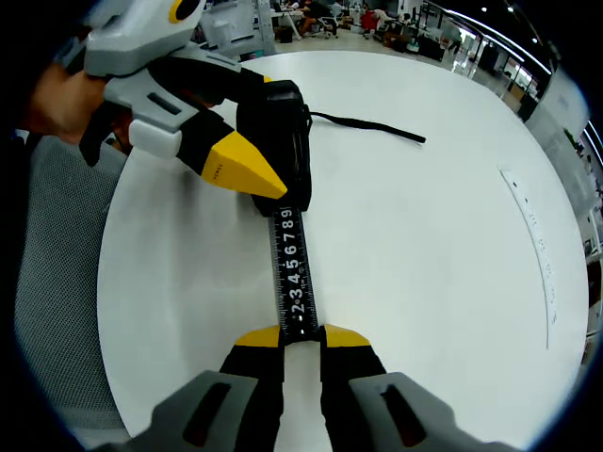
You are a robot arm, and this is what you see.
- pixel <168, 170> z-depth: 192 mm
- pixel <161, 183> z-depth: 185 mm
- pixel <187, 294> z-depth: 136 mm
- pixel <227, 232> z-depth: 155 mm
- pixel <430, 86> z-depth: 270 mm
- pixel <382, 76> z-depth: 270 mm
